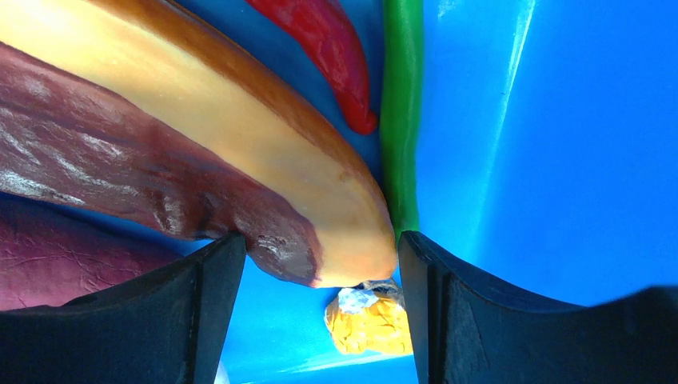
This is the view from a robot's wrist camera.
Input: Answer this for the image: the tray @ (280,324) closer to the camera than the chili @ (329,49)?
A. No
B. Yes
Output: A
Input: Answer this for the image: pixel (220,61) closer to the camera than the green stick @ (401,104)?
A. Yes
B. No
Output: A
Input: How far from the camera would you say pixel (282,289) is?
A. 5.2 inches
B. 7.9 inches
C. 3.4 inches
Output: B
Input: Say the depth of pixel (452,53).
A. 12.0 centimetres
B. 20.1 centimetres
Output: A
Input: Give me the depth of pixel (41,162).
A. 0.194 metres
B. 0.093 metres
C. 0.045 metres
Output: B
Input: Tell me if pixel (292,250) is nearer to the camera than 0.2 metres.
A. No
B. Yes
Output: B
